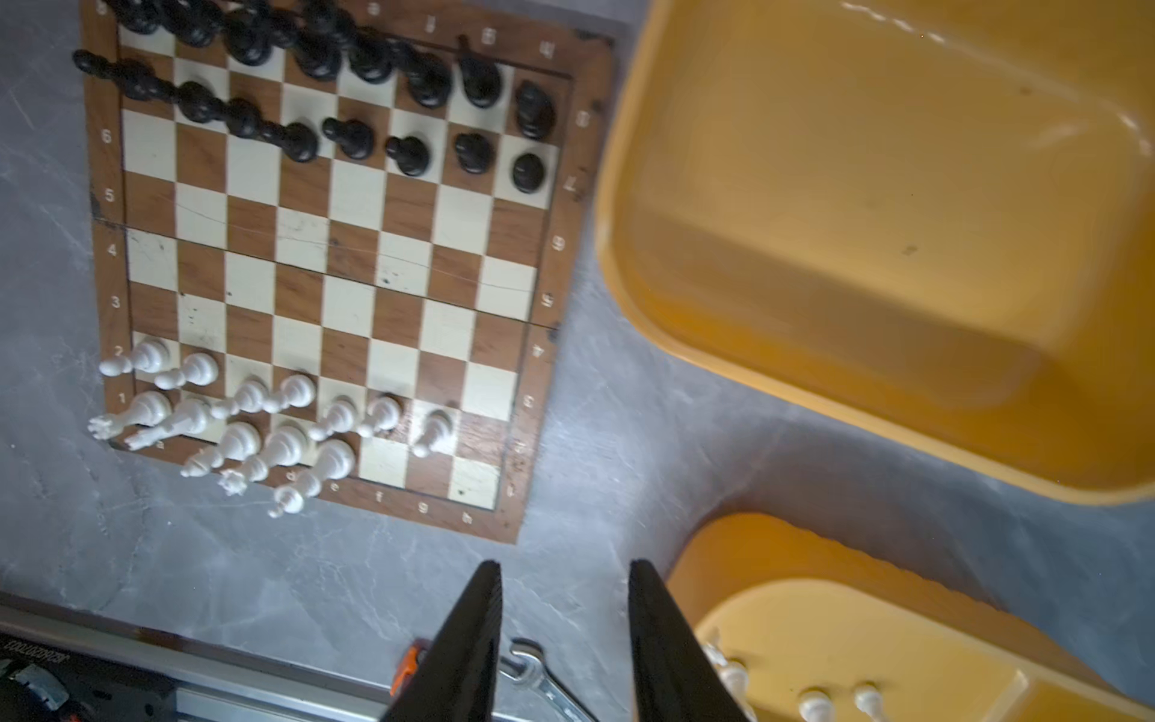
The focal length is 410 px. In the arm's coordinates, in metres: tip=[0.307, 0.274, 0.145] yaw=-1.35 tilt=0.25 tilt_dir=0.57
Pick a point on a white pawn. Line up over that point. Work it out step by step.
White pawn: pixel (150, 407)
Spot straight below the gripper: (581, 389)
Error right in the picture ≈ -0.227 m
Error up in the picture ≈ -0.007 m
Picture right, in the arm's axes = (cos(yaw), sin(yaw)) = (cos(-1.35), sin(-1.35)) = (0.219, -0.976)
Picture up, in the arm's axes = (-sin(yaw), cos(yaw)) = (0.976, 0.219)
Move = error right · picture right + error up · picture up = -0.227 · (0.219, -0.976) + (-0.007) · (0.976, 0.219) = (-0.057, 0.220) m
Target = tip + move = (0.307, 0.274) + (-0.057, 0.220) = (0.250, 0.494) m
Length of the move = √((-0.057)² + 0.220²) = 0.227 m
Lined up before the move (within 0.02 m)? 0.227 ≥ 0.02, so no
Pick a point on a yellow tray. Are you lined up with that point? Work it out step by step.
Yellow tray: pixel (876, 209)
Spot straight below the gripper: (581, 389)
Error right in the picture ≈ 0.137 m
Error up in the picture ≈ 0.087 m
Picture right, in the arm's axes = (cos(yaw), sin(yaw)) = (cos(-1.35), sin(-1.35)) = (0.219, -0.976)
Picture up, in the arm's axes = (-sin(yaw), cos(yaw)) = (0.976, 0.219)
Move = error right · picture right + error up · picture up = 0.137 · (0.219, -0.976) + 0.087 · (0.976, 0.219) = (0.115, -0.115) m
Target = tip + move = (0.307, 0.274) + (0.115, -0.115) = (0.422, 0.159) m
Length of the move = √(0.115² + (-0.115)²) = 0.163 m
Lined up (within 0.02 m)? 0.163 ≥ 0.02, so no
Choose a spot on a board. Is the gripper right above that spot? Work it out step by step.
Board: pixel (343, 272)
Spot straight below the gripper: (581, 389)
Error right in the picture ≈ -0.118 m
Error up in the picture ≈ 0.059 m
Picture right, in the arm's axes = (cos(yaw), sin(yaw)) = (cos(-1.35), sin(-1.35)) = (0.219, -0.976)
Picture up, in the arm's axes = (-sin(yaw), cos(yaw)) = (0.976, 0.219)
Move = error right · picture right + error up · picture up = -0.118 · (0.219, -0.976) + 0.059 · (0.976, 0.219) = (0.032, 0.128) m
Target = tip + move = (0.307, 0.274) + (0.032, 0.128) = (0.339, 0.402) m
Length of the move = √(0.032² + 0.128²) = 0.132 m
Lined up (within 0.02 m)? 0.132 ≥ 0.02, so no
